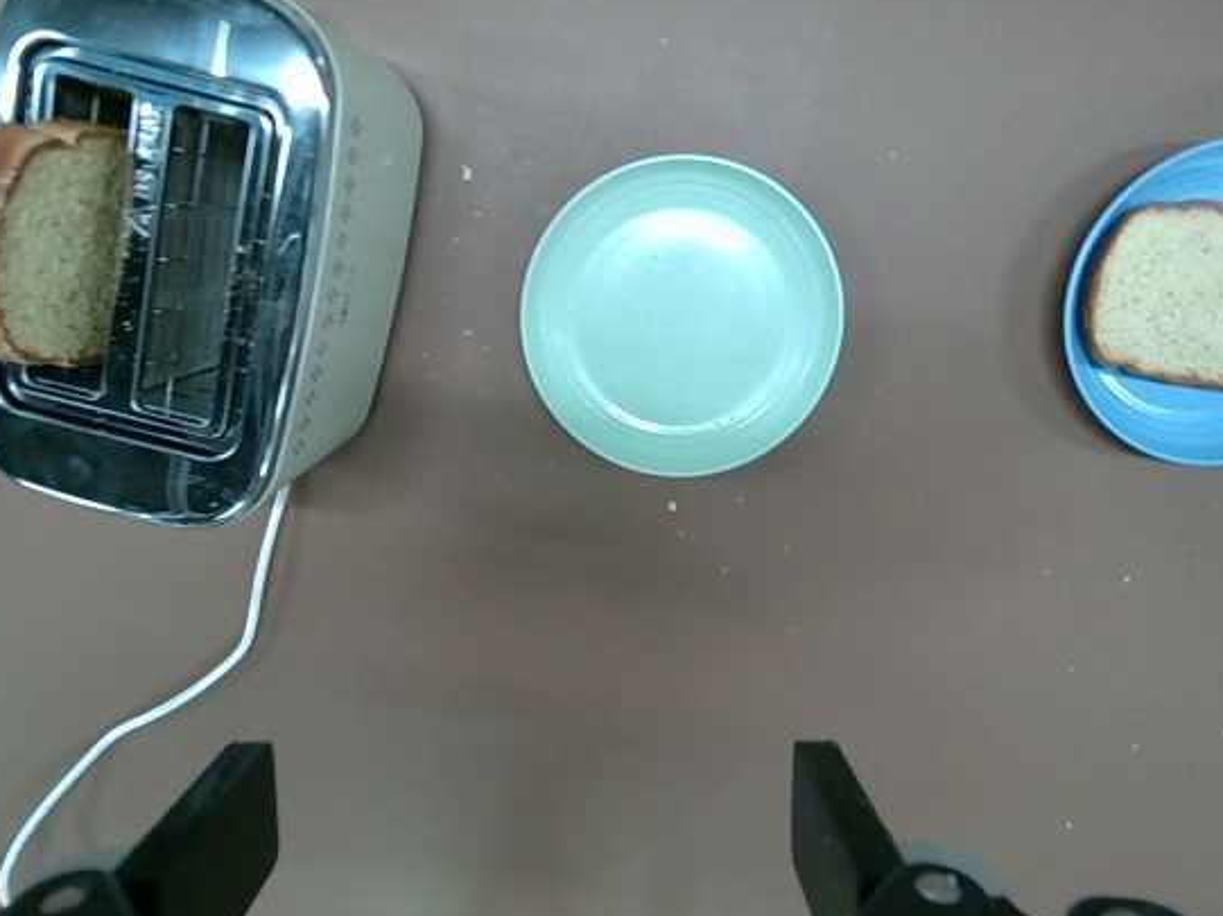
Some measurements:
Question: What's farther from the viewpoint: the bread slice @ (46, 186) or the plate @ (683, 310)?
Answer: The plate.

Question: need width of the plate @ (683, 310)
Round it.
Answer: 8 in.

